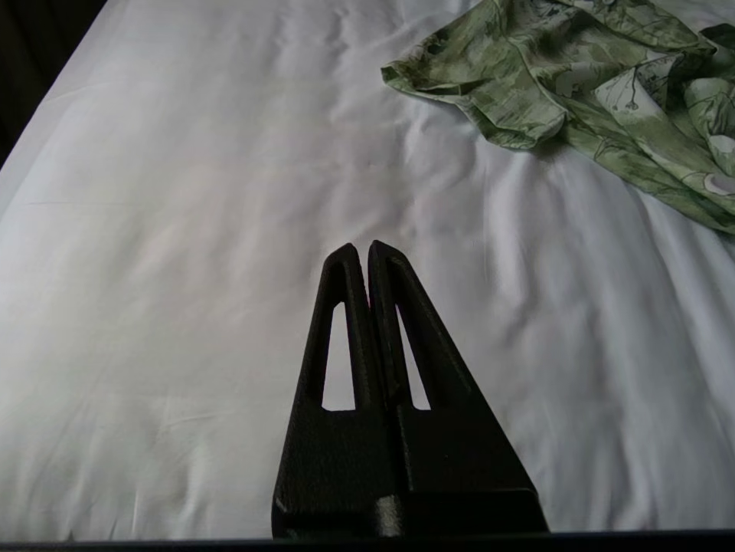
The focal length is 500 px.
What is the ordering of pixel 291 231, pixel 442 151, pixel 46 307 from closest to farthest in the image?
pixel 46 307 → pixel 291 231 → pixel 442 151

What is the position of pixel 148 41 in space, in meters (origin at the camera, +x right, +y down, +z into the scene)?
(-0.227, -0.242, 0.490)

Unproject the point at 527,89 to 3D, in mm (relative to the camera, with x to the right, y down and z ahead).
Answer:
(147, -175, 484)

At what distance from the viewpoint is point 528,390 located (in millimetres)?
329

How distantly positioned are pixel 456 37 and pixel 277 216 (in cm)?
31.1

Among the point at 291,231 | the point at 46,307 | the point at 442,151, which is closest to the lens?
the point at 46,307

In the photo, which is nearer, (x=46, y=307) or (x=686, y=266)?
(x=46, y=307)

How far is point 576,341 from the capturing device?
350 mm

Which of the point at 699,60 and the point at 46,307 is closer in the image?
the point at 46,307

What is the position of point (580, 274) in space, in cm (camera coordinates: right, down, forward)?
(15.4, -0.1, 38.0)

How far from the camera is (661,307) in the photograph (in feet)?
1.21

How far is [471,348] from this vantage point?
0.34 meters

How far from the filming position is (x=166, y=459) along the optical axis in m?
0.26

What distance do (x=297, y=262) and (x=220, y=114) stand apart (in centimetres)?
17.9

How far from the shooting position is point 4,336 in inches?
10.99

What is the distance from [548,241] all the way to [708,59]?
0.28 m

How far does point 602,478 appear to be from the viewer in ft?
1.00

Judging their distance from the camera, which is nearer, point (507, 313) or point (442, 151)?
point (507, 313)

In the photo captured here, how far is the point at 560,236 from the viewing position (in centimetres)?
40.0

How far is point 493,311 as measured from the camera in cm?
35.9

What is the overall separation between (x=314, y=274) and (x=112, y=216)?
0.500 feet

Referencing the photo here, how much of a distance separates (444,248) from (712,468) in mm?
214

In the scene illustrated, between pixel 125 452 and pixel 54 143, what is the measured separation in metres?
0.27
